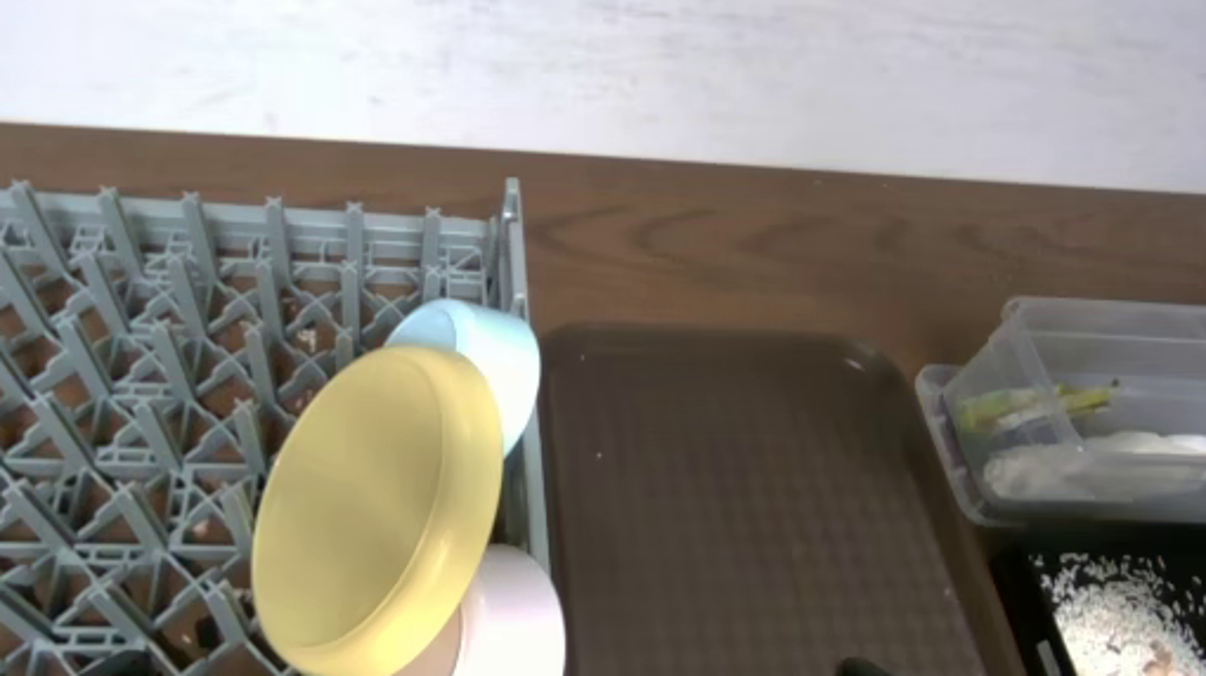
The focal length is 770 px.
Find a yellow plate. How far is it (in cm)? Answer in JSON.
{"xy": [381, 495], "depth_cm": 36.3}
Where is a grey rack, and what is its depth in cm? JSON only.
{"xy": [34, 362], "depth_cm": 51.8}
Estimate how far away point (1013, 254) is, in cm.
72.1
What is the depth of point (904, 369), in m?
0.625
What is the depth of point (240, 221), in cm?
57.8
